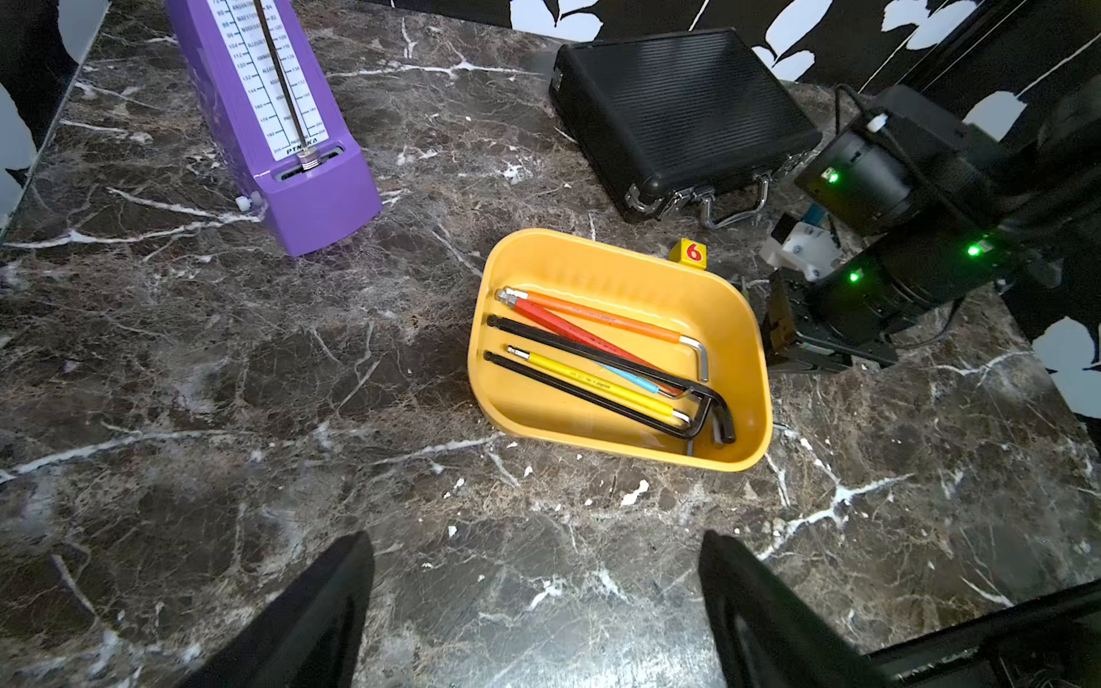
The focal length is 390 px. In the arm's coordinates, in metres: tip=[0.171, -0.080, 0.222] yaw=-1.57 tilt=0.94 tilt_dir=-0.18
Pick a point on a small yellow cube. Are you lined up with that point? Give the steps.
Small yellow cube: pixel (690, 254)
Spot straight below the gripper: (473, 538)
Gap right in the image ≈ 0.201 m
Gap up in the image ≈ 0.246 m
Image right, in the arm's axes = (cos(yaw), sin(yaw)) = (cos(-1.57), sin(-1.57)) = (0.001, -1.000)
Image up, in the arm's axes = (-sin(yaw), cos(yaw)) = (1.000, 0.001)
Move = gap right · image right + gap up · image up = 0.201 · (0.001, -1.000) + 0.246 · (1.000, 0.001) = (0.246, -0.201) m
Goal = tip + move = (0.171, -0.080) + (0.246, -0.201) = (0.417, -0.281) m
Distance to move = √(0.246² + (-0.201)²) = 0.318 m
Lined up (within 0.02 m)? 0.318 ≥ 0.02, so no
